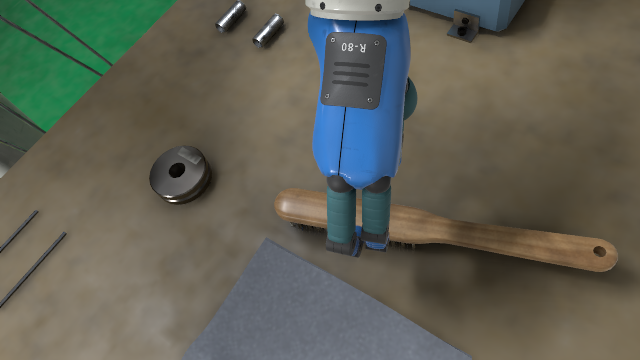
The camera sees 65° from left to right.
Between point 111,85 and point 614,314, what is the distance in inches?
22.29

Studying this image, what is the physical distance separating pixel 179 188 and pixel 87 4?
6.239 ft

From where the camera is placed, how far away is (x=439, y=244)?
0.426 m

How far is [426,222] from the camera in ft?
1.310

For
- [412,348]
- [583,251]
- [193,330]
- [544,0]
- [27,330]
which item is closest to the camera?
[583,251]

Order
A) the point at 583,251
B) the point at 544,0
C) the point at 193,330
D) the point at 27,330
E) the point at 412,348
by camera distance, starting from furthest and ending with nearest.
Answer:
1. the point at 544,0
2. the point at 27,330
3. the point at 193,330
4. the point at 412,348
5. the point at 583,251

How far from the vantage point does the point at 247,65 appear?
575mm

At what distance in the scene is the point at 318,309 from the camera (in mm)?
417

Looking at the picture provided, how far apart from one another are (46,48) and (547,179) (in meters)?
2.041

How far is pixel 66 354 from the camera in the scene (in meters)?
0.442

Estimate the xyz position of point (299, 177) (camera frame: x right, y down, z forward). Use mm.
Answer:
(-20, -2, 486)

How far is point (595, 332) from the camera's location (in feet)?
1.215

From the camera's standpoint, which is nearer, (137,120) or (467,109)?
(467,109)

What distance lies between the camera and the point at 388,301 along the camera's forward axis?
0.411m

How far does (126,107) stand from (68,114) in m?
0.075

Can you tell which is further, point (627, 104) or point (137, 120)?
point (137, 120)

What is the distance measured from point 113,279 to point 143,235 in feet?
0.159

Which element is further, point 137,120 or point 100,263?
point 137,120

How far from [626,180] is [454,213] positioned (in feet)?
0.477

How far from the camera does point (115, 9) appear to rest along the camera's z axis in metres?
1.990

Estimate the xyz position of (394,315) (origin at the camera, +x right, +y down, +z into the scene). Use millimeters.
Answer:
(60, 109, 401)

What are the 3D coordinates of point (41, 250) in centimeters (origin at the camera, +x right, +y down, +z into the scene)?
(-28.0, 7.1, 50.2)

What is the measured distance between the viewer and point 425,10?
1.849 ft
